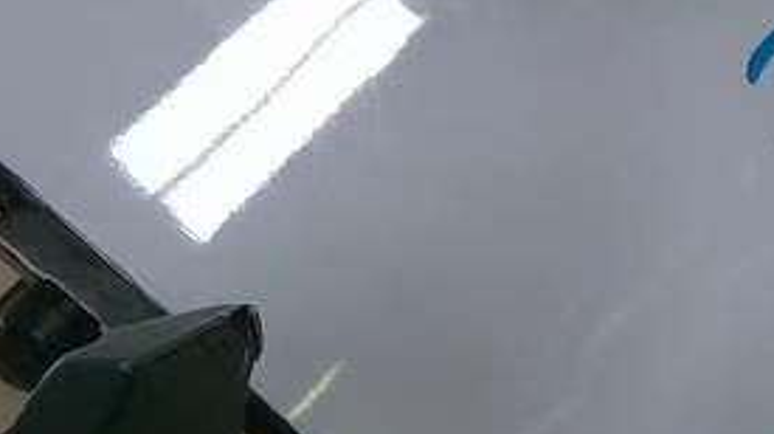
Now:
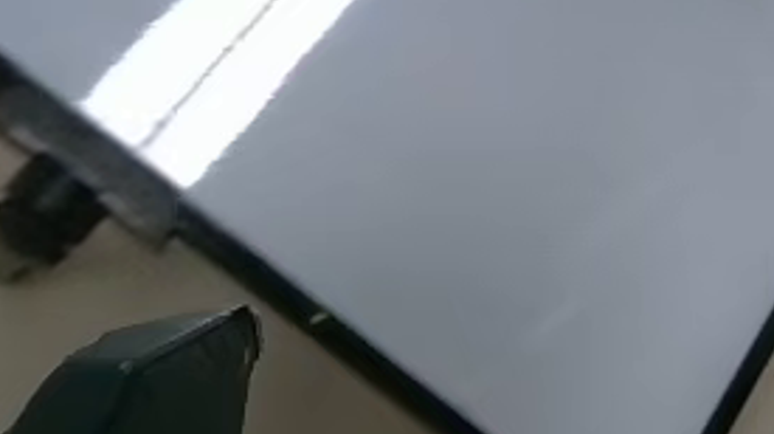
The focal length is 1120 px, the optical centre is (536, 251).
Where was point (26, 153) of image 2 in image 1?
[29, 276]
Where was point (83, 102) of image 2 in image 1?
[87, 227]
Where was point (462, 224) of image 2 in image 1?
[464, 370]
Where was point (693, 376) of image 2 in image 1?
out of view
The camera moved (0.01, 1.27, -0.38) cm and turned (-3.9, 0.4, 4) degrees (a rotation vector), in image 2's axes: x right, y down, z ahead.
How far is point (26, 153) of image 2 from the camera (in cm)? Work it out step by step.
In image 1: (29, 276)
Lens distortion: small
Corrected for the turn = (29, 276) rotated by (3.9, -0.4, -4) degrees = (20, 235)
Shift in y = 235 − 153 = 82 px
Pixels from centre = 235 − 251 = -16 px
Depth = (focal length × move down − pixels from centre × move ahead) ÷ shift = (1120 × 1.27 − (-16) × (-0.38)) ÷ 82 = (1422.4 − 6.08) ÷ 82 = 1416.32 ÷ 82 = 17.3 cm
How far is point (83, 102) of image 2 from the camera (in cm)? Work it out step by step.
In image 1: (87, 227)
Lens distortion: small
Corrected for the turn = (87, 227) rotated by (3.9, -0.4, -4) degrees = (73, 182)
Shift in y = 182 − 102 = 80 px
Pixels from centre = 182 − 251 = -69 px
Depth = (focal length × move down − pixels from centre × move ahead) ÷ shift = (1120 × 1.27 − (-69) × (-0.38)) ÷ 80 = (1422.4 − 26.22) ÷ 80 = 1396.18 ÷ 80 = 17.5 cm
